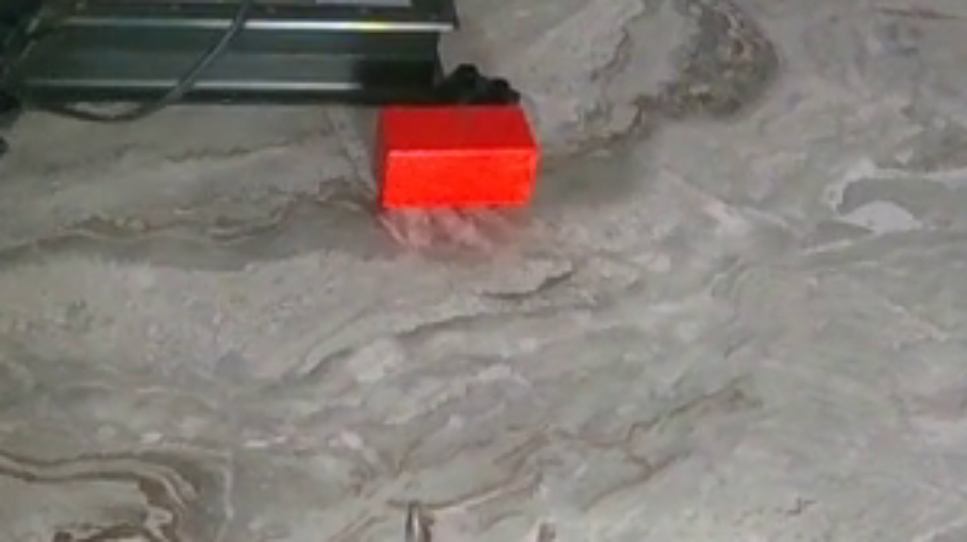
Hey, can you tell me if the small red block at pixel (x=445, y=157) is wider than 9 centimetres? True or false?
False
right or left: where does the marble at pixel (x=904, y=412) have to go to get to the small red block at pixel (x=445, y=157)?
left
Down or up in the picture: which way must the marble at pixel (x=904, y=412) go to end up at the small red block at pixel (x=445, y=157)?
up
